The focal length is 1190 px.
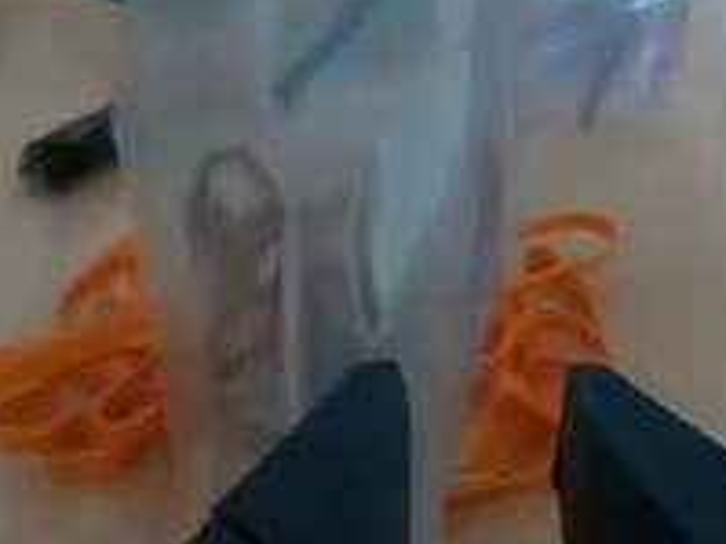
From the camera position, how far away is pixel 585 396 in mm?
96

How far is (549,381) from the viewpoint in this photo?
28.4 cm

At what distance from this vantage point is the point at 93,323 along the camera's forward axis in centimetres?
30.5

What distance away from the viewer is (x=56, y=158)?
362 millimetres

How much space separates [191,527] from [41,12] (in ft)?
1.003

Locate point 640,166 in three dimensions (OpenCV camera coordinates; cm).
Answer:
(8.7, -3.3, 37.1)

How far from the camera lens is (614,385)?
9.8 centimetres

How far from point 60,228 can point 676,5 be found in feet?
0.860

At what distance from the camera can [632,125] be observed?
394 mm

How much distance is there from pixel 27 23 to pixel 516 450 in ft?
1.019

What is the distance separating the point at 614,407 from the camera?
9.2cm

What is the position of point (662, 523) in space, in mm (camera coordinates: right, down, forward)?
(18, 15, 73)

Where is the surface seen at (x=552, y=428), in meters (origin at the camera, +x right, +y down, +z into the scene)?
(0.043, 0.035, 0.269)

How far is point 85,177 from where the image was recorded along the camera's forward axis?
0.375m

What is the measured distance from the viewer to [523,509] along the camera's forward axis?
9.97 inches

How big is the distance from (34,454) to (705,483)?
0.213 metres
